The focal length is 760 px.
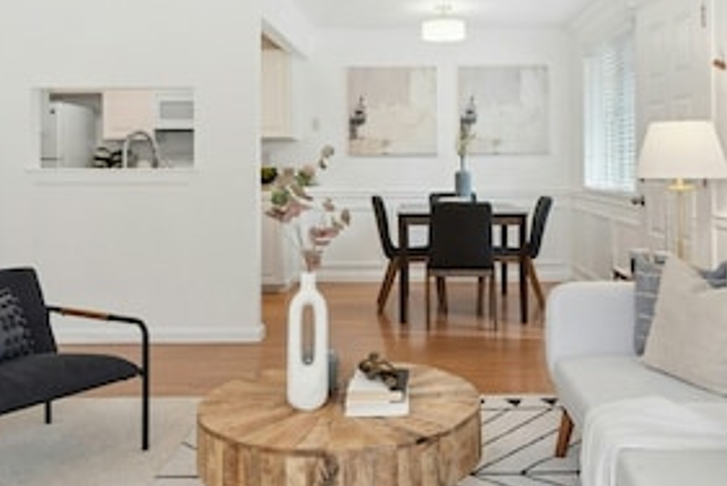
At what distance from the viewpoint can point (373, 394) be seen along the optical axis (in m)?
2.18

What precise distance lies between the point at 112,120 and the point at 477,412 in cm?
402

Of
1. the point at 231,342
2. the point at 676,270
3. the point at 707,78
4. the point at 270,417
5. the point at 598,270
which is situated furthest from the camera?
the point at 598,270

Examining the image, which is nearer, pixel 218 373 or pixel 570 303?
pixel 570 303

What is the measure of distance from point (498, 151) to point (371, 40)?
166 cm

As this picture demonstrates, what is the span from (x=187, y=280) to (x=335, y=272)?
8.81 ft

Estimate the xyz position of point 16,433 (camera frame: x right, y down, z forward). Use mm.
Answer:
(-1505, 821, 3365)

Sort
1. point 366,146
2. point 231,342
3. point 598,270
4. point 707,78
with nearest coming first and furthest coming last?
point 707,78 < point 231,342 < point 598,270 < point 366,146

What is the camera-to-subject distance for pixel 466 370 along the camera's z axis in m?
4.34

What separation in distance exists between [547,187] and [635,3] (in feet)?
8.47

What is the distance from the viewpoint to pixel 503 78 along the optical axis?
7372 mm

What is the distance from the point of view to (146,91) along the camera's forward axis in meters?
5.21

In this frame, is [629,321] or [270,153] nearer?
[629,321]

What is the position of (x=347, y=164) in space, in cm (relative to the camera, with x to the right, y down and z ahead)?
(-15, -79, 749)

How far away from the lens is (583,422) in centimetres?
235

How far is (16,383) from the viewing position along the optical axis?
8.91ft

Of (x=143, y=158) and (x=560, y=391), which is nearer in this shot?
(x=560, y=391)

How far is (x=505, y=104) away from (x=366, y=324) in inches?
116

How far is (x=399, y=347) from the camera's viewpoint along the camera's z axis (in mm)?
4918

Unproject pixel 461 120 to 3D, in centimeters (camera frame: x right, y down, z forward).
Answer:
(97, -122, 740)

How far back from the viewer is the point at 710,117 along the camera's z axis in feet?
12.3

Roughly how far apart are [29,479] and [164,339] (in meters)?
2.25

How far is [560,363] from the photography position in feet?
9.32
